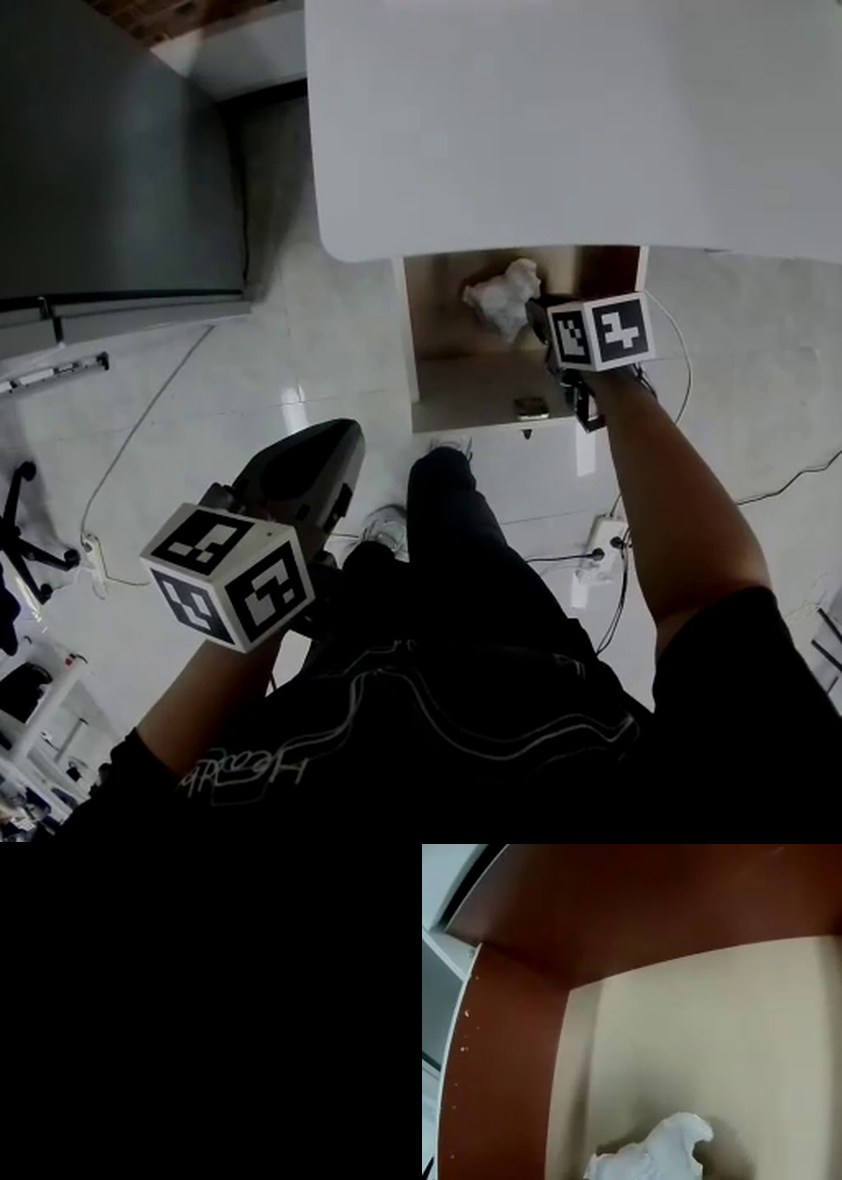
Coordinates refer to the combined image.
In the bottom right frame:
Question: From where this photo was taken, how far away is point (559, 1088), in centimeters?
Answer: 22.6 centimeters or so.

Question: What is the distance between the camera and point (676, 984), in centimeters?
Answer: That's 20.0 centimeters.

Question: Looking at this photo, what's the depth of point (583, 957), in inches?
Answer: The depth is 8.4 inches.

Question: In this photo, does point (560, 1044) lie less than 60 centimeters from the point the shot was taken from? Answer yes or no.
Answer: Yes

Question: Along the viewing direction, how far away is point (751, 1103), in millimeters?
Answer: Somewhere near 129 millimeters.

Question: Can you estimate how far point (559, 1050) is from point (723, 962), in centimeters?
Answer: They're about 17.9 centimeters apart.

